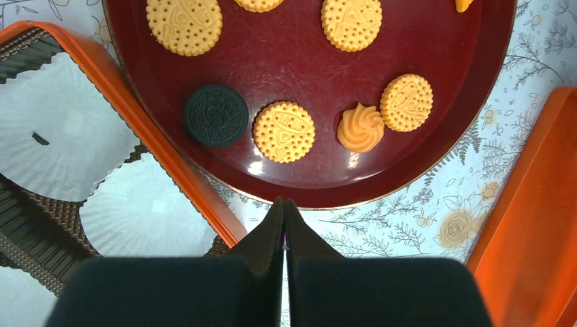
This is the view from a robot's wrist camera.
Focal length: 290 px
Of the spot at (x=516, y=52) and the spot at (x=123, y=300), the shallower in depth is the spot at (x=123, y=300).
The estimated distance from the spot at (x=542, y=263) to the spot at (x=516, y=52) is 266 millimetres.
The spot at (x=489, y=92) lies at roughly 248 millimetres from the camera.
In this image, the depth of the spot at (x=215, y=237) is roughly 236 millimetres.
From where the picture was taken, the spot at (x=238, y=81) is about 219 millimetres away.
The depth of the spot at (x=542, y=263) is 363 millimetres.
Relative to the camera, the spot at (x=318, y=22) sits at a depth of 223 millimetres.
